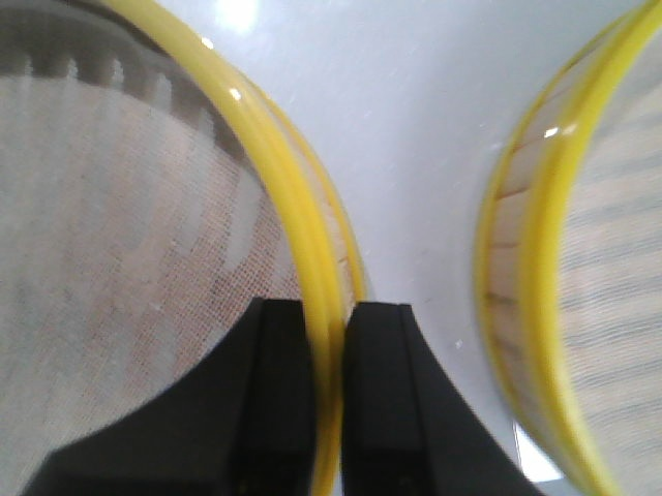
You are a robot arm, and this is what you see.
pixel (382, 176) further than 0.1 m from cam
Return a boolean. true
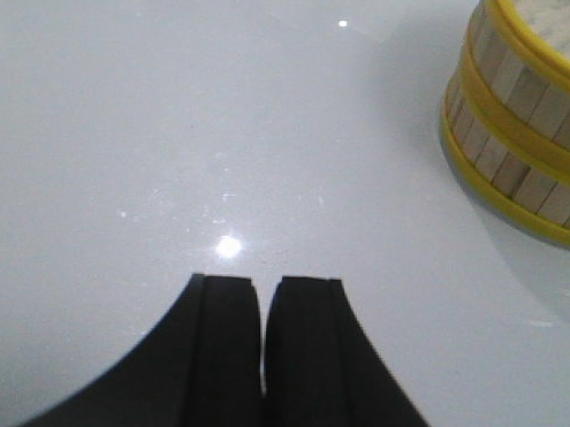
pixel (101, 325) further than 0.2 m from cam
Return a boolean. true
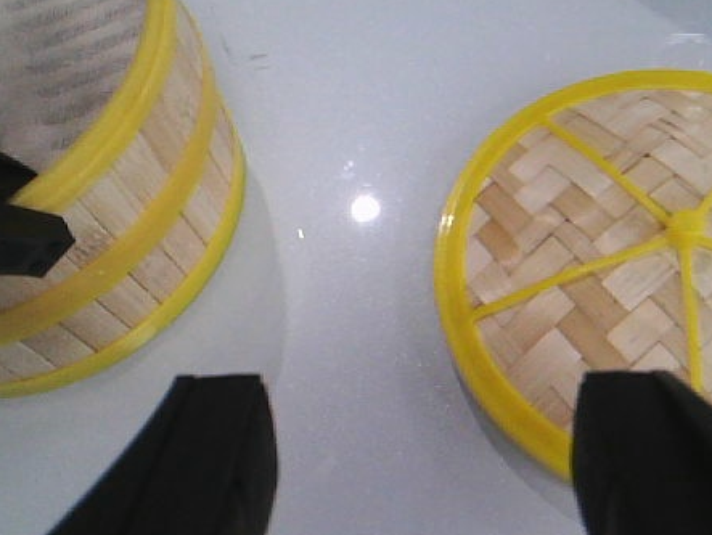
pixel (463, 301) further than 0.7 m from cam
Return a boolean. false
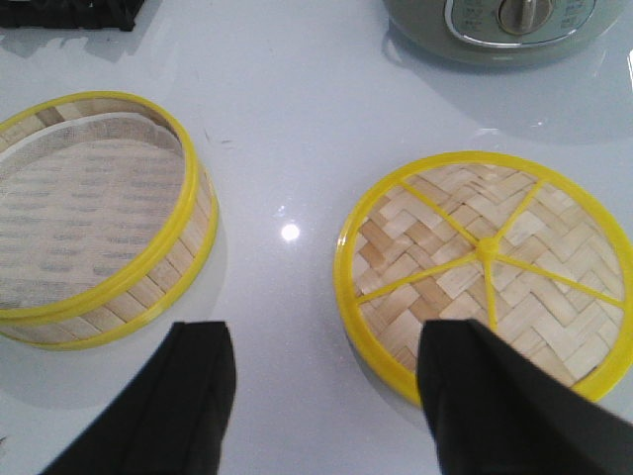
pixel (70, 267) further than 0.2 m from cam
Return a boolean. true
